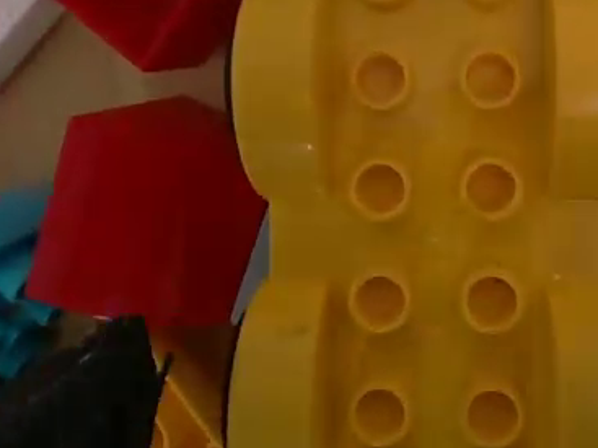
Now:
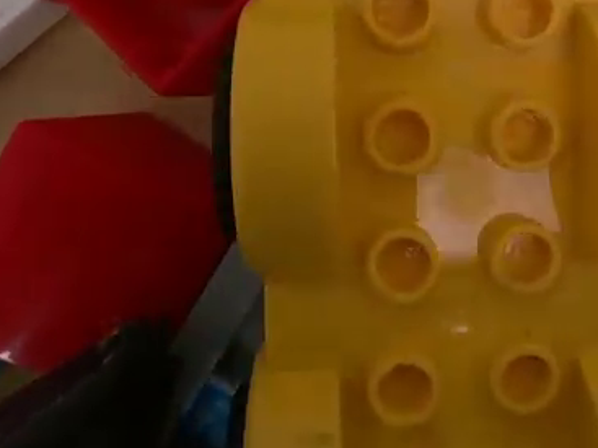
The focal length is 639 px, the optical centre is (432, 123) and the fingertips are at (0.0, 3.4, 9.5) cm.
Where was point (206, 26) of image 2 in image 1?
[173, 7]
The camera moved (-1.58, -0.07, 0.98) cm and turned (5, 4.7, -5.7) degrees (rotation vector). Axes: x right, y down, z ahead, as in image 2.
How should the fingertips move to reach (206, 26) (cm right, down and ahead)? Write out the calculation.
Same point in image 1: (173, 7)
Lens distortion: small
Corrected for the turn = (173, 7) rotated by (-5, -4.7, 5.7) degrees = (124, 32)
Parallax in x = 124 - 206 = -82 px
Pixels from centre = 124 - 432 = -308 px
Depth = (focal length * move right - pixels from centre * move ahead) / parallax = (639 * (-1.58) - (-308) * 0.98) / (-82) = (-1009.62 - (-301.84)) / (-82) = -707.78 / (-82) = 8.6 cm
Right of the camera = (x - centre x) * depth / focal length = (206 - 432) * 8.6 / 639 = -3.0 cm
Down from the camera = (y - centre y) * depth / focal length = (26 - 123) * 8.6 / 639 = -1.3 cm
Offset = (right, down, depth) - fingertips = (-3.0, -1.3, 8.6) - (0.0, 3.4, 9.5) = (-3.0, -4.7, -0.9) cm
Is that point where the fingertips would close? no
